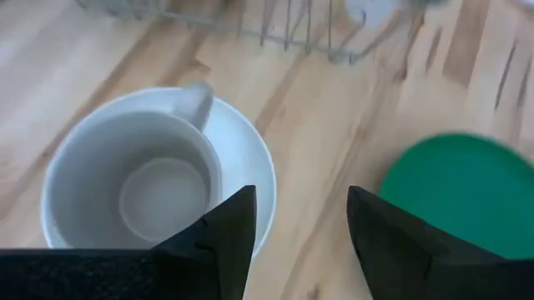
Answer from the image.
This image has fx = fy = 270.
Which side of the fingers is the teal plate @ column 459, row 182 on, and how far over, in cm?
21.4 centimeters to the right, roughly.
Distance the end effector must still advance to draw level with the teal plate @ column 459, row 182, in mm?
190 millimeters.
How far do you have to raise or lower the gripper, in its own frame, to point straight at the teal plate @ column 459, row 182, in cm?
The gripper should go 8.6 centimeters down.
